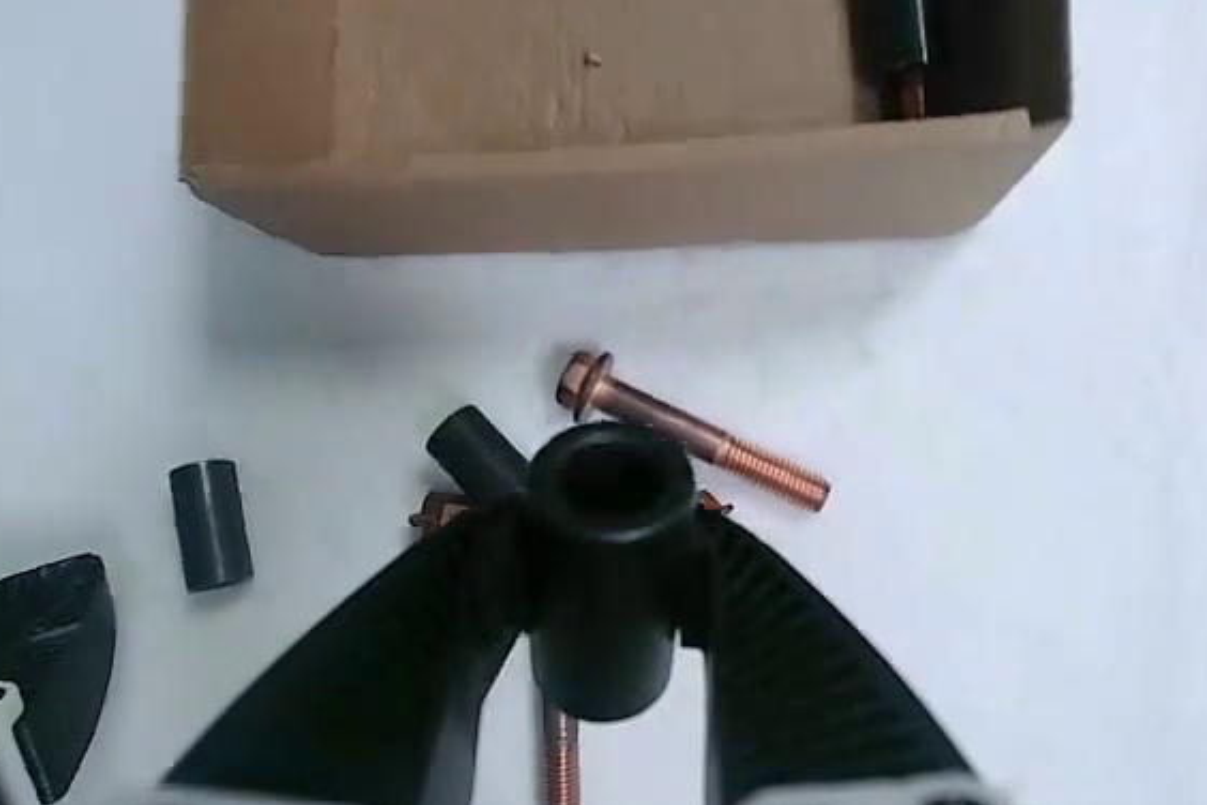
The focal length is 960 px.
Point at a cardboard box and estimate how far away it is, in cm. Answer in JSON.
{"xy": [576, 187], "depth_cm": 21.8}
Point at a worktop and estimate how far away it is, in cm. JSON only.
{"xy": [1135, 414], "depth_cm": 24.0}
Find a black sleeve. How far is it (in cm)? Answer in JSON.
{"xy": [606, 570], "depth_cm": 11.8}
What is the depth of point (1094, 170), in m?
0.249
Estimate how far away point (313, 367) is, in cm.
28.0
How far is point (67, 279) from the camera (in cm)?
29.7
